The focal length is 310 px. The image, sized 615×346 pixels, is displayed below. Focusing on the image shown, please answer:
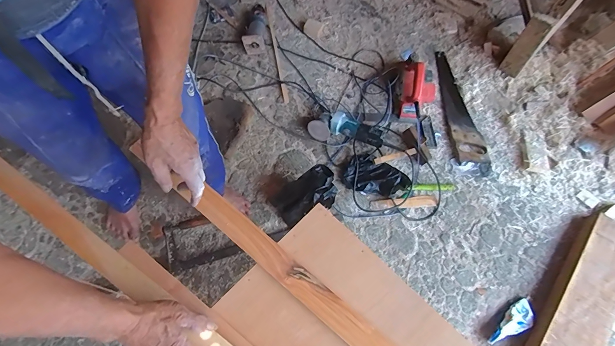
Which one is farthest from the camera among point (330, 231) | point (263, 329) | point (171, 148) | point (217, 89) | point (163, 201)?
point (217, 89)

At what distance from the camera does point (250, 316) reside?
513 mm

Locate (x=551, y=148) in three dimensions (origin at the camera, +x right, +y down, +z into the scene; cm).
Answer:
(88.7, -8.8, 114.1)

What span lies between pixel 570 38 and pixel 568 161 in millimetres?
520

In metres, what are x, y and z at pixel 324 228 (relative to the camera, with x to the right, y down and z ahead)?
(0.031, 0.104, 0.575)

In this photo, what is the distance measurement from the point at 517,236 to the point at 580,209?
0.259 metres

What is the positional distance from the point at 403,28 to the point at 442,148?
58.0 cm

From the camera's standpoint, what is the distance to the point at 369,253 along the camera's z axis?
562 mm

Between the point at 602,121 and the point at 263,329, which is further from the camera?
the point at 602,121

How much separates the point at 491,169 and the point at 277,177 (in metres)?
0.779

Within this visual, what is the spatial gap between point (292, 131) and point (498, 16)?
3.238ft

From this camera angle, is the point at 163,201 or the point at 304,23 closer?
the point at 163,201

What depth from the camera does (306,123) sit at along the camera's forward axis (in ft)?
3.926

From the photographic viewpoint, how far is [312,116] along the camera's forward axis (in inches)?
47.61

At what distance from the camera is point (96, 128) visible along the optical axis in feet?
2.152

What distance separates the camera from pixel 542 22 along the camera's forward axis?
1.035 metres

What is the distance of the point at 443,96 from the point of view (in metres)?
1.242

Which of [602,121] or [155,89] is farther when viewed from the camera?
[602,121]

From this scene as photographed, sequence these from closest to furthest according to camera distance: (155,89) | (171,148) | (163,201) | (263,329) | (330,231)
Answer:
1. (155,89)
2. (171,148)
3. (263,329)
4. (330,231)
5. (163,201)

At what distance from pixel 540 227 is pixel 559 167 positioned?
0.242m

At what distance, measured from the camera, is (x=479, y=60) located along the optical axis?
1268 millimetres

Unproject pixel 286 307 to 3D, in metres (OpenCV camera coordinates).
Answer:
(-0.037, 0.231, 0.526)

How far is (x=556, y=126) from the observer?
1.164 metres
